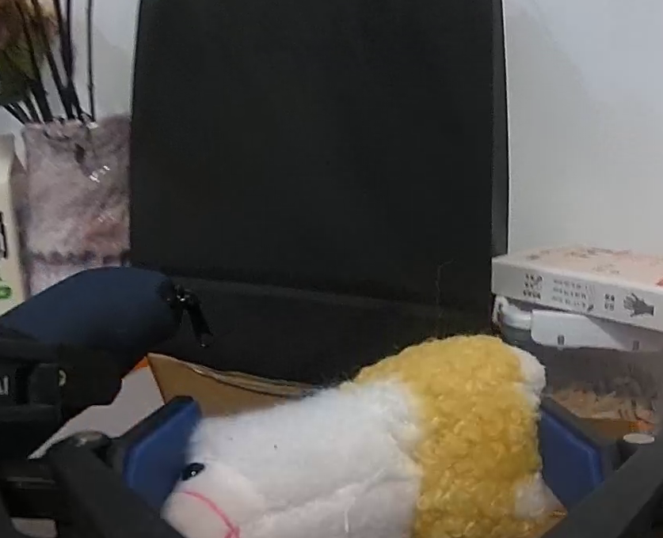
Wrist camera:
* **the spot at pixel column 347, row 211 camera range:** 0.337 metres
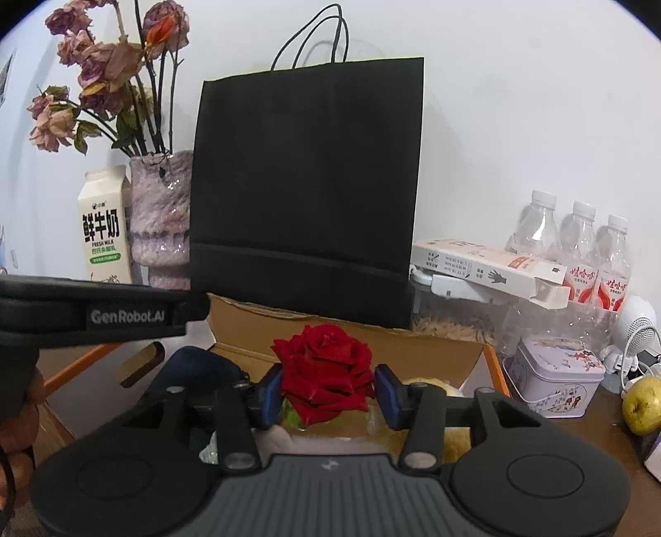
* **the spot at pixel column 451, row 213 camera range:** 0.351 metres
